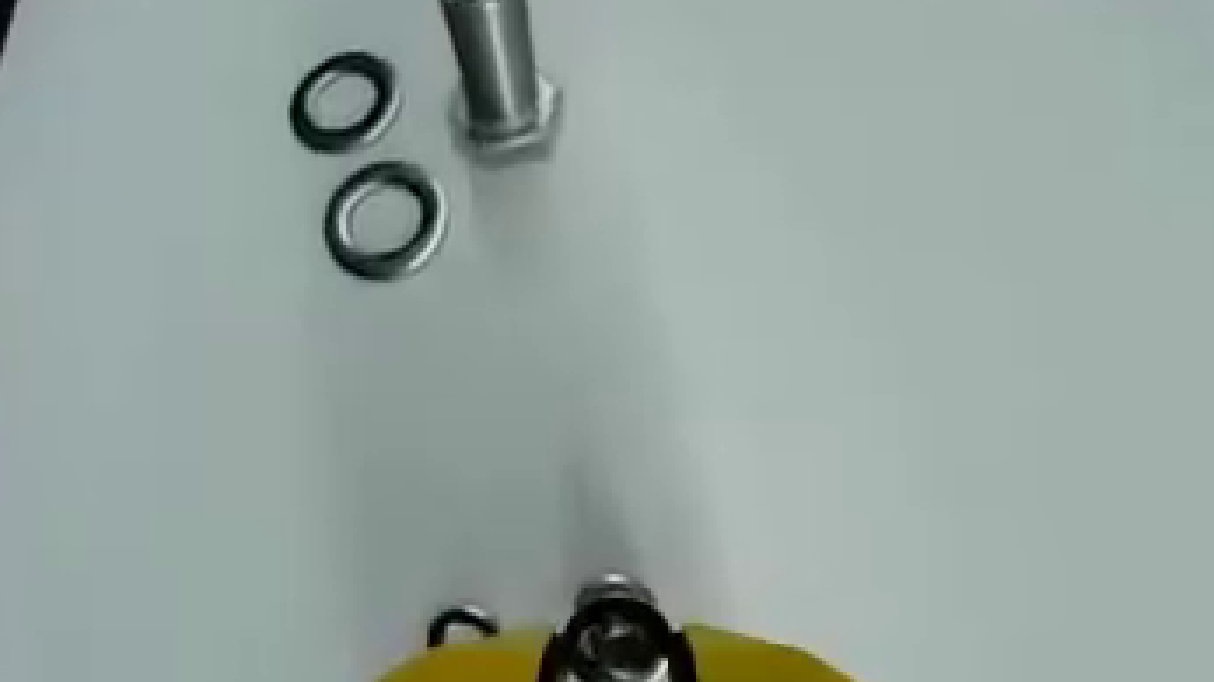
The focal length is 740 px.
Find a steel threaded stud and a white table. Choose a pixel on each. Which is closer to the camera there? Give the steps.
Steel threaded stud: pixel (495, 54), depth ≈ 16.8 cm
White table: pixel (998, 239), depth ≈ 20.1 cm
Compare the depths: 16.8 < 20.1
Answer: steel threaded stud
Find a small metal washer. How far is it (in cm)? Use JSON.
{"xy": [620, 631], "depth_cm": 11.8}
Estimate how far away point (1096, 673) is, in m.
0.161
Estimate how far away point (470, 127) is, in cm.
19.9
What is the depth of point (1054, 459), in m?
0.181
